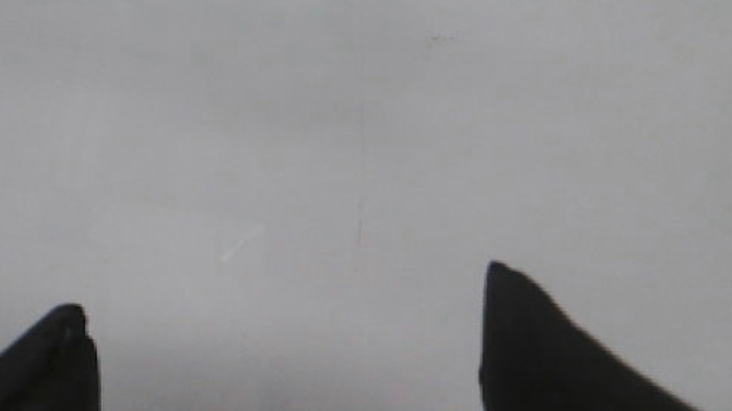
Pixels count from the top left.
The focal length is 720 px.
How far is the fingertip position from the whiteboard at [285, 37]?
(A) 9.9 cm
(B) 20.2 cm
(B)
